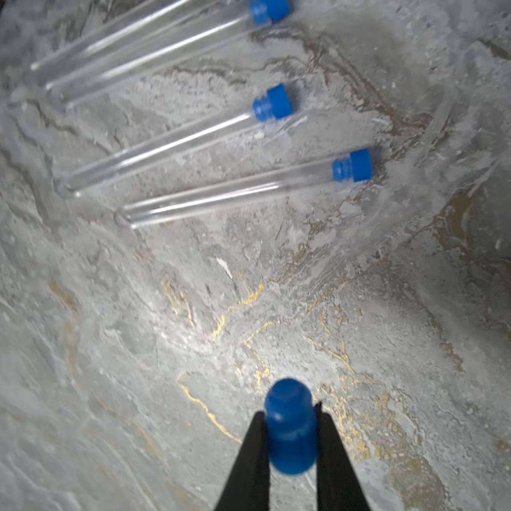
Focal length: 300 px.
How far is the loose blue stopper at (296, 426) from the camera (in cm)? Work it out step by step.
True span ~ 1.4 cm
Opposite edges: (268, 429), (316, 424)
Span in pixels = sqrt((316 - 268)**2 + (429 - 424)**2) = 48 px
Distance = focal length * true span / span in pixels = 300 * 1.4 / 48 = 8.8 cm
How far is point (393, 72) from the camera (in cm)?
17.1
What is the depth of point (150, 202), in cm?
19.3
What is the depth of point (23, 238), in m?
0.21
